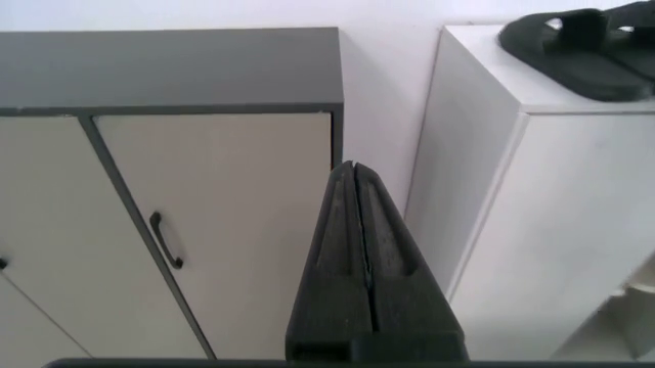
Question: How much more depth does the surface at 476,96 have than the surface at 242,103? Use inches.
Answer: 3.3

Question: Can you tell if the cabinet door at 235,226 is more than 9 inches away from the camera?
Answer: Yes

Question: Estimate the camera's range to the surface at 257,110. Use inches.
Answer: 10.7

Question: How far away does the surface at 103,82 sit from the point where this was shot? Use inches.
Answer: 12.2

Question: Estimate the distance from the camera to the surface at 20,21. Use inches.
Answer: 17.6

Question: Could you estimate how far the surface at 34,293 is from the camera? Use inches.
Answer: 17.9

